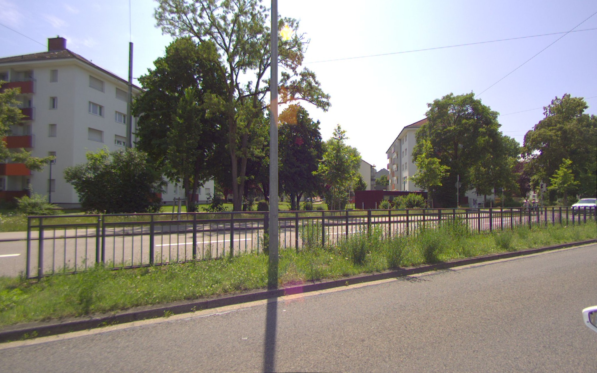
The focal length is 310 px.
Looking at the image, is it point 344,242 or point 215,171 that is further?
point 215,171

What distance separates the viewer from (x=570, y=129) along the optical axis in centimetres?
4498

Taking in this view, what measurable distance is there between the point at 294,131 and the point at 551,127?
39838 millimetres

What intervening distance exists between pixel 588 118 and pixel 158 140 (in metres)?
70.0

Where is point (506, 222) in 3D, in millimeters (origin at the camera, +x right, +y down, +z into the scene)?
(7653, 1215, 11423)

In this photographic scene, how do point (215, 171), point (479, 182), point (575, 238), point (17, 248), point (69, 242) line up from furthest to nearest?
point (479, 182), point (215, 171), point (575, 238), point (69, 242), point (17, 248)

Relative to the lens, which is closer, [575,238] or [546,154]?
[575,238]

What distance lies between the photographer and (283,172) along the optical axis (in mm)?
26431

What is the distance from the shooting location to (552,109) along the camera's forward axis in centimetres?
5026

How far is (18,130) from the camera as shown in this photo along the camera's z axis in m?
31.8

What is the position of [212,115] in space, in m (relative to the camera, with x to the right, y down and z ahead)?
(-6.57, -5.22, 22.79)

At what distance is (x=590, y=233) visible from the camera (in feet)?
35.1

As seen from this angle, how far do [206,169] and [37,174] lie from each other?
57.4 feet

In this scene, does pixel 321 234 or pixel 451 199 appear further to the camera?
pixel 451 199

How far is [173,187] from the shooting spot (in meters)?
46.8

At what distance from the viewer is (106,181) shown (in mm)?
17084

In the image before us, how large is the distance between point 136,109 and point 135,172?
19.8 feet

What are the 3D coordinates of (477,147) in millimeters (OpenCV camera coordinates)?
(20372, -4595, 35348)

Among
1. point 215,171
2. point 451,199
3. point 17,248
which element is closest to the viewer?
point 17,248

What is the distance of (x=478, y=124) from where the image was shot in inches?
1336

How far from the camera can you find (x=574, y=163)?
4929 cm

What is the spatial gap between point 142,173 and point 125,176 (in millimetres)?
890

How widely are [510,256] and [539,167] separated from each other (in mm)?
59894
